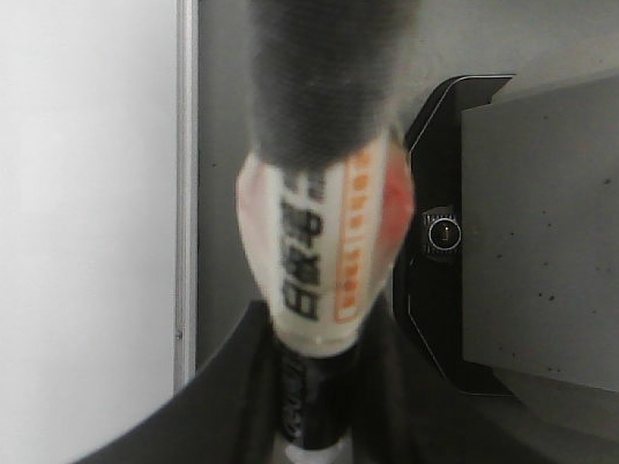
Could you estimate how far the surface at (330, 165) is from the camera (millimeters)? Roughly 76 mm from the viewpoint.
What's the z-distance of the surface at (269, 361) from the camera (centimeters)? 10.6 cm.
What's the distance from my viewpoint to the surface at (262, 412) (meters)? Close to 0.095 m.
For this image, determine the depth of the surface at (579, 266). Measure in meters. It's 0.580 m away.
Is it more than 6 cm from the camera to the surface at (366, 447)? yes
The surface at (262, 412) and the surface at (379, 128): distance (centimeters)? ~5.1 cm
